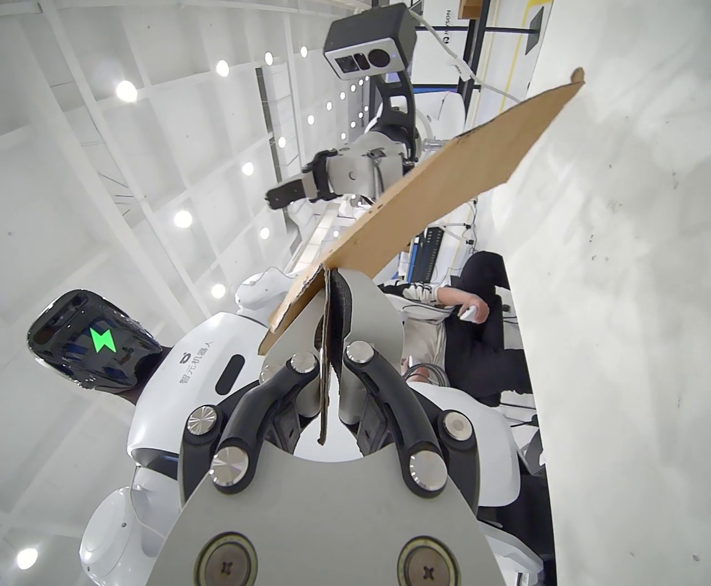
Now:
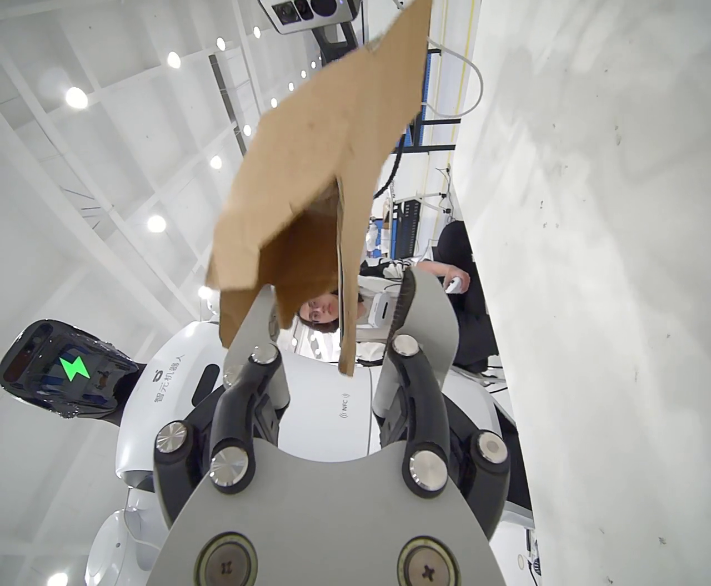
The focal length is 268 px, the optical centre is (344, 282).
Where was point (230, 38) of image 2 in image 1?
[278, 54]
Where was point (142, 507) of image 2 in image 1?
[150, 488]
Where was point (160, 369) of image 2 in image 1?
[188, 352]
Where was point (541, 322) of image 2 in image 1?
[581, 350]
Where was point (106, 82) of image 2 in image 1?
[156, 80]
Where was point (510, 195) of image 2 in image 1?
[555, 228]
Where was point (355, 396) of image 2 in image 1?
hidden
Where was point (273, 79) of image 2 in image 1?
[313, 97]
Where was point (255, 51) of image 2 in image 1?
[299, 69]
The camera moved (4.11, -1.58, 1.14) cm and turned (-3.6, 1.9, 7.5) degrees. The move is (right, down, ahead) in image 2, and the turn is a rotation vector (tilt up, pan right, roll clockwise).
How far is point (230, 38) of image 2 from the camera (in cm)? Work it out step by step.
Match in image 1: (278, 54)
Lens distortion: too large to triangulate
Depth ≈ 363.0 cm
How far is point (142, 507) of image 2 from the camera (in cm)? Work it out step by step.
Match in image 1: (150, 488)
Lens distortion: too large to triangulate
Depth ≈ 36.1 cm
